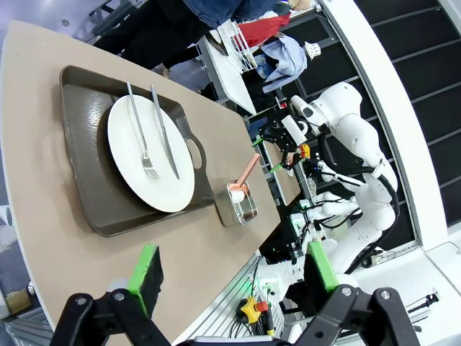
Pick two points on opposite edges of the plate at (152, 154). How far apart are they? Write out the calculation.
Real span ≈ 25.0 cm
Edges: (122, 97), (179, 210)
Apparent span = √((179 − 122)² + (210 − 97)²) = 127 px
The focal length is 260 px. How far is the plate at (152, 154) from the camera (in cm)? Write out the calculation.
Distance from the camera = focal length × real span ÷ apparent span = 260 × 25.0 ÷ 127 = 51.2 cm
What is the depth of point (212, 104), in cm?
100.9
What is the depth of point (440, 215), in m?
3.725
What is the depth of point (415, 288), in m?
2.757
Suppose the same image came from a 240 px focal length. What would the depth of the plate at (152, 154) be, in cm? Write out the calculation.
Distance from the camera = focal length × real span ÷ apparent span = 240 × 25.0 ÷ 127 = 47.2 cm
